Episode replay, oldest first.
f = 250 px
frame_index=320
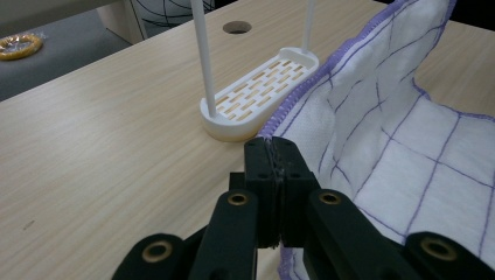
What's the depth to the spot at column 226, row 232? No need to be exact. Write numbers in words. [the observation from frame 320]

six centimetres

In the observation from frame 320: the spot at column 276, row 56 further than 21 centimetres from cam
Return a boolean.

true

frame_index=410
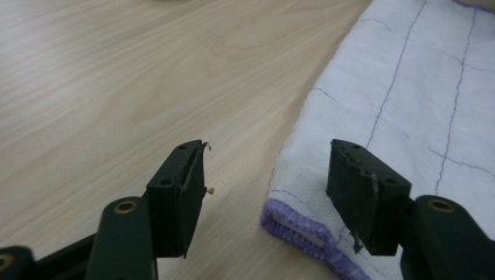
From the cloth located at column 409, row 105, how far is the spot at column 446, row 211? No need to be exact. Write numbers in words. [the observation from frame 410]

thirteen centimetres

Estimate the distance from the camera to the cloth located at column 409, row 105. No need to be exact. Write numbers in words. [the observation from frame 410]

seventeen centimetres

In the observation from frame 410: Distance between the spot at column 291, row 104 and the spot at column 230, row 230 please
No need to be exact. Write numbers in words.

nine centimetres

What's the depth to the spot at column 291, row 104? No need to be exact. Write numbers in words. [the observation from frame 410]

seventeen centimetres

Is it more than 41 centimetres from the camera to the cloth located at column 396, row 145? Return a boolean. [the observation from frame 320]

false

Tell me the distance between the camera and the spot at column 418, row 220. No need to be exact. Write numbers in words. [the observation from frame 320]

twenty centimetres

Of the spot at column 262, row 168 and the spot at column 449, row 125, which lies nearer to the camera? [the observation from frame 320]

the spot at column 262, row 168

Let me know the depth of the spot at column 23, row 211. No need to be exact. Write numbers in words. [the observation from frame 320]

twenty-one centimetres

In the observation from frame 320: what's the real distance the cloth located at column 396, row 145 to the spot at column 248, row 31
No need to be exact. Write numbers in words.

thirty centimetres

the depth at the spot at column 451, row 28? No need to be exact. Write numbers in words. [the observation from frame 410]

twenty-two centimetres

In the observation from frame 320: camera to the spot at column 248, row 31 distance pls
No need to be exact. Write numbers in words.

forty-three centimetres

